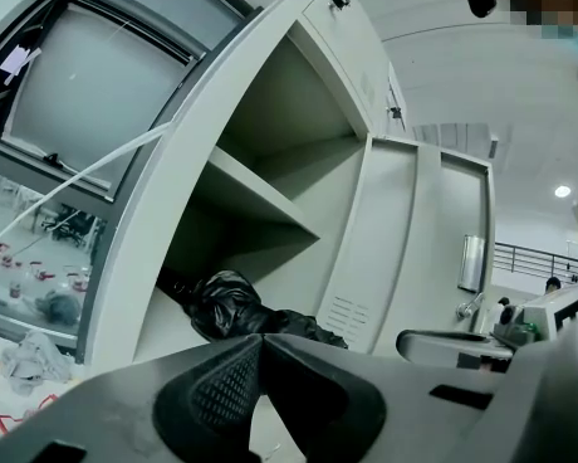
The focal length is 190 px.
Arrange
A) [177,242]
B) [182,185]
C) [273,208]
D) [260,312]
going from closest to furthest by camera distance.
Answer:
[182,185], [260,312], [273,208], [177,242]

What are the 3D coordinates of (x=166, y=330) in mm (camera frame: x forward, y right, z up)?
(165, -132, -110)

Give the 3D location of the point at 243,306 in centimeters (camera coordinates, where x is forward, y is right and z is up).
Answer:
(20.1, -5.1, -8.6)

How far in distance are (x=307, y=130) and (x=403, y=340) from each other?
0.416m

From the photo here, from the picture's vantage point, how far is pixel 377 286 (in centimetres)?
28.1

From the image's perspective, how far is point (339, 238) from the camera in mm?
328

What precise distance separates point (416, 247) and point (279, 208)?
22.1 centimetres

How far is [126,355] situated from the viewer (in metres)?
0.087

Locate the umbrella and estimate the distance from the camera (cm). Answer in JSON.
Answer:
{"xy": [229, 305], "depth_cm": 19.6}

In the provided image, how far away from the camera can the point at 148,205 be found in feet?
0.319

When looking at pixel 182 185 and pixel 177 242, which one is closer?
pixel 182 185

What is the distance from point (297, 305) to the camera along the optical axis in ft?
1.071

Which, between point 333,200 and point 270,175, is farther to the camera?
point 270,175

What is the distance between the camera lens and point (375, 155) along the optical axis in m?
0.353

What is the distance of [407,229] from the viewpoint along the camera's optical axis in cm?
29.3

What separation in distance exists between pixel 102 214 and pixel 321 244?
2.363ft

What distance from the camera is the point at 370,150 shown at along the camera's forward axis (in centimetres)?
34.6

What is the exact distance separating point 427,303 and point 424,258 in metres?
0.067
